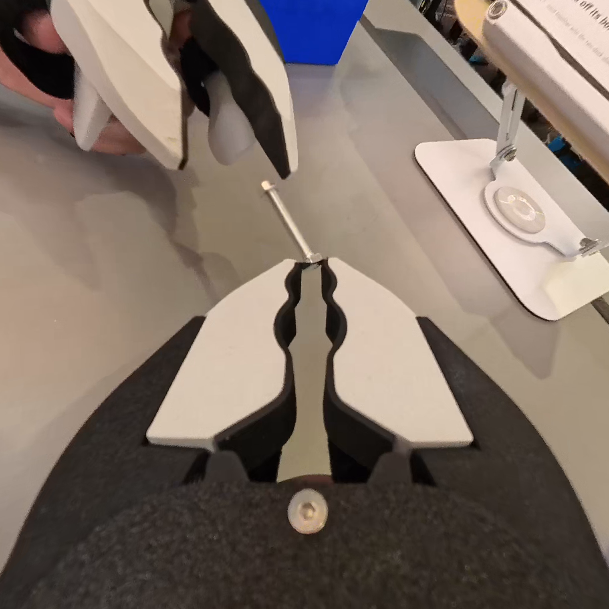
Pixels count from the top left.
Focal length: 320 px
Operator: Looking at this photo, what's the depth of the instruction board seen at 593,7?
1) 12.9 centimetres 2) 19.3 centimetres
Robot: 2
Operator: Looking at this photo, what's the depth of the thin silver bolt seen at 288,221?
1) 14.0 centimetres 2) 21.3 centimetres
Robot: 1
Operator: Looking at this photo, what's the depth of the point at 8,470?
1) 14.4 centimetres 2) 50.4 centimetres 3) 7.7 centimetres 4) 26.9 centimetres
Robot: 1
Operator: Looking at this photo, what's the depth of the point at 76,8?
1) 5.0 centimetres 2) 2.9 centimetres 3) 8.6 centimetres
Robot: 3
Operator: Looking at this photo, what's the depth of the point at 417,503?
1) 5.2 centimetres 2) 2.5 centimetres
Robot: 1
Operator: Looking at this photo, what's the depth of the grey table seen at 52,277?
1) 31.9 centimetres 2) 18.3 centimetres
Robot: 2
